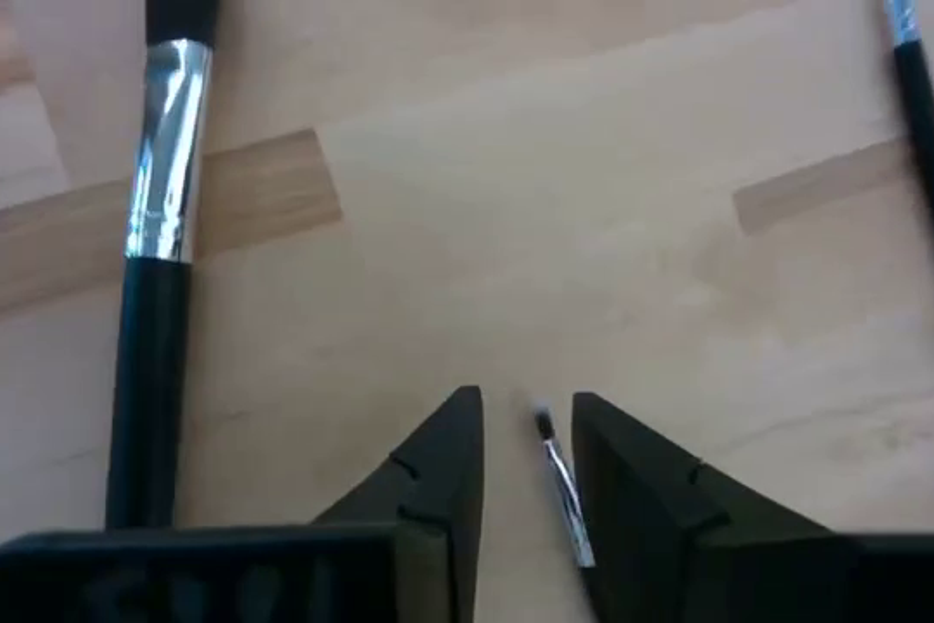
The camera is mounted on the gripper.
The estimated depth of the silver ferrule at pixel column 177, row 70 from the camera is 124 mm.
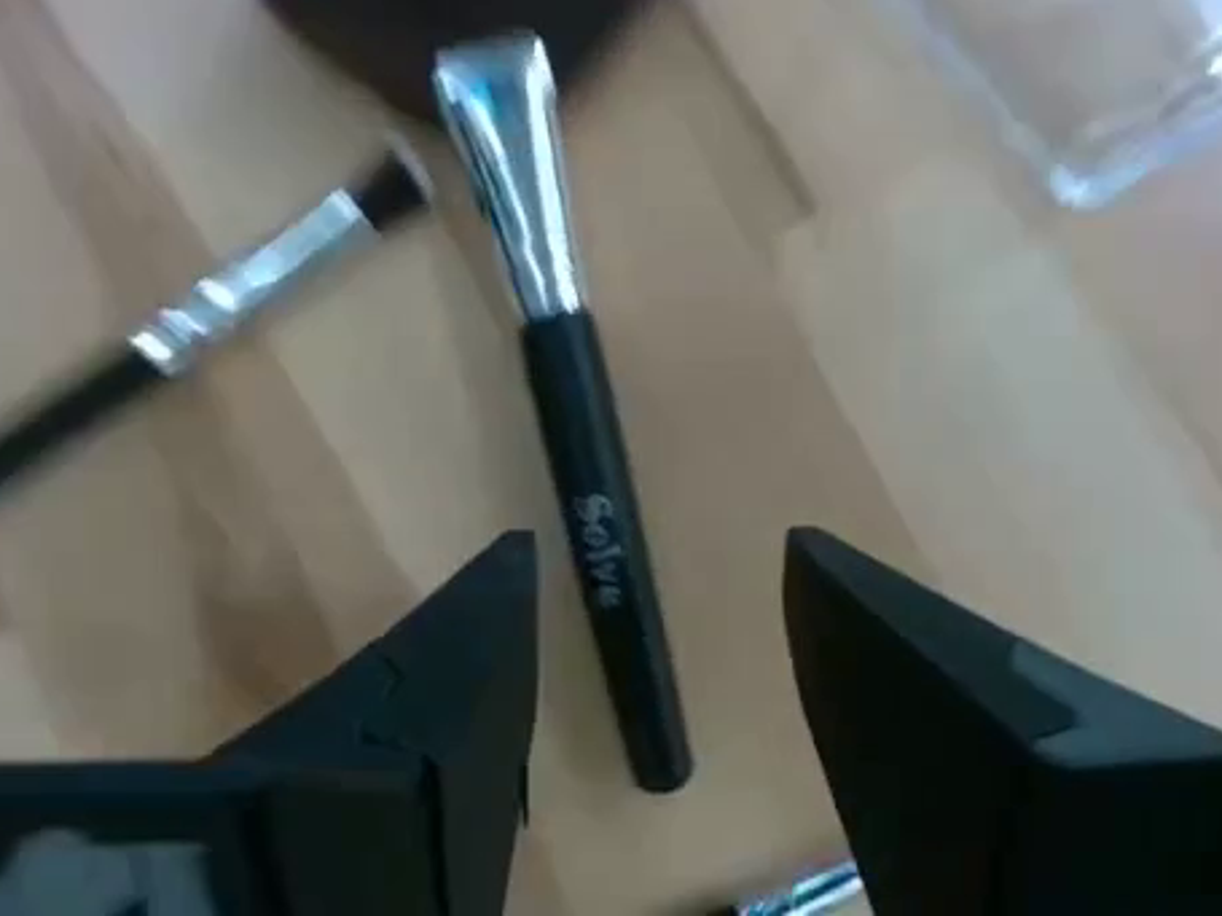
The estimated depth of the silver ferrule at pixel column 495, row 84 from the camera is 133 mm.
